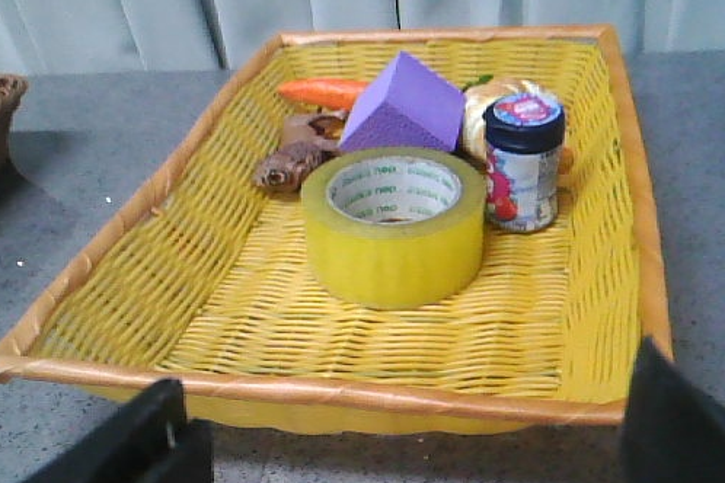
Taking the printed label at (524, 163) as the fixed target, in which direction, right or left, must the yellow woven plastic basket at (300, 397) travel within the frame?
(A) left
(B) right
B
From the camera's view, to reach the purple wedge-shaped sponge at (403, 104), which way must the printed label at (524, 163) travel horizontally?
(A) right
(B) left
B
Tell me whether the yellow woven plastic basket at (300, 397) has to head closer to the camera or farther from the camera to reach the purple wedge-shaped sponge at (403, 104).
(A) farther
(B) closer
A
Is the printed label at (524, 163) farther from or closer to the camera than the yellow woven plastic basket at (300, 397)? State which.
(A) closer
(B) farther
B
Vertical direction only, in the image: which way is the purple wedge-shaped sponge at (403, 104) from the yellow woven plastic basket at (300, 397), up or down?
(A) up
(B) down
A
